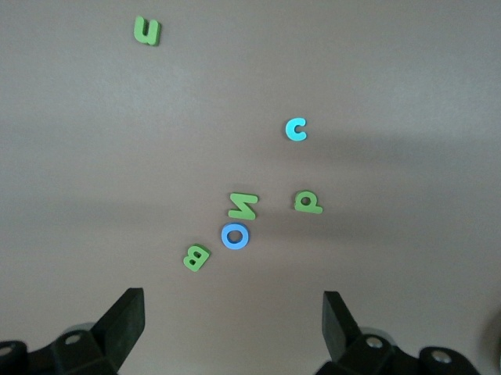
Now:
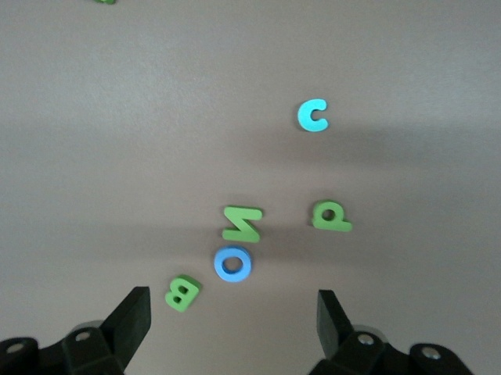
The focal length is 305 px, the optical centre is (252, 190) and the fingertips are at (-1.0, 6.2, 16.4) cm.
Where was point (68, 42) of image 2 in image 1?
[123, 71]
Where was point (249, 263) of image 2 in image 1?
[247, 235]
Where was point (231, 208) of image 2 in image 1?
[235, 194]
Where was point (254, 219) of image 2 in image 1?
[251, 203]
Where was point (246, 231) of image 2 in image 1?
[246, 211]
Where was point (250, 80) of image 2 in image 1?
[251, 102]
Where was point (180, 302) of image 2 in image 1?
[194, 264]
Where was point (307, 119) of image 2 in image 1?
[291, 132]
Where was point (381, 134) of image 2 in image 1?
[347, 143]
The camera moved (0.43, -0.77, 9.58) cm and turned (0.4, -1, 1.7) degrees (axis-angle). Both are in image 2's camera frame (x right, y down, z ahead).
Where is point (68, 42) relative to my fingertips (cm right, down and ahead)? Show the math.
Match in image 1: (123, 71)
Lens distortion: small
Without the rotation = (123, 71) rotated by (-0.4, 1, -1.7) degrees = (126, 78)
Shift in x = 126 - 68 = 58 px
Pixels from centre = 126 - 252 = -126 px
Depth = (focal length × move right - pixels from centre × move ahead) / shift = (305 × 0.43 - (-126) × 9.58) / 58 = (131.15 - (-1207.08)) / 58 = 1338.23 / 58 = 23.1 cm
Right of the camera ≈ -14.2 cm
Down from the camera ≈ -11.4 cm
From the fingertips = (right, down, depth) - fingertips = (-14.2, -11.4, 23.1) - (-1.0, 6.2, 16.4) = (-13.2, -17.6, 6.7) cm
Is that point where the fingertips would close? no
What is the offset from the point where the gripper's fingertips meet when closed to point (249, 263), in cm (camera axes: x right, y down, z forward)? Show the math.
Match in image 1: (247, 235)
Lens distortion: small
Without the rotation = (247, 235) rotated by (-0.4, 1, -1.7) degrees = (254, 237)
Shift in y = 237 - 263 = -26 px
Pixels from centre = 237 - 190 = 47 px
Depth = (focal length × move down - pixels from centre × move ahead) / shift = (305 × (-0.77) - 47 × 9.58) / (-26) = (-234.85 - 450.26) / (-26) = -685.11 / (-26) = 26.4 cm
Right of the camera = (x - centre x) × depth / focal length = (249 - 252) × 26.4 / 305 = -0.3 cm
Down from the camera = (y - centre y) × depth / focal length = (263 - 190) × 26.4 / 305 = 6.3 cm
From the fingertips = (right, down, depth) - fingertips = (-0.3, 6.3, 26.4) - (-1.0, 6.2, 16.4) = (0.7, 0.1, 10.0) cm
Is that point where the fingertips would close? no
